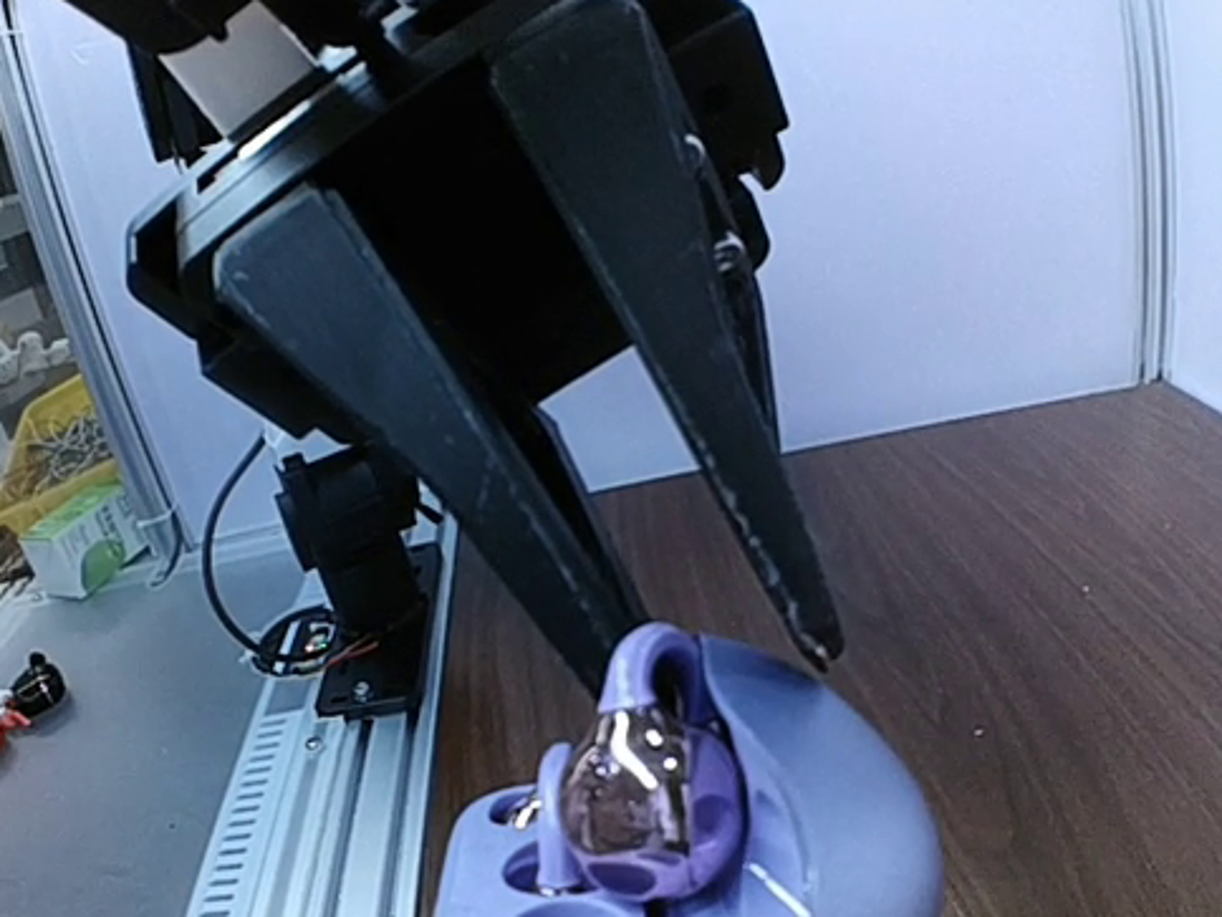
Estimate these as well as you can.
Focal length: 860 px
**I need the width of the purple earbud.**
16 mm

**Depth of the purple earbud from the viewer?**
76 mm

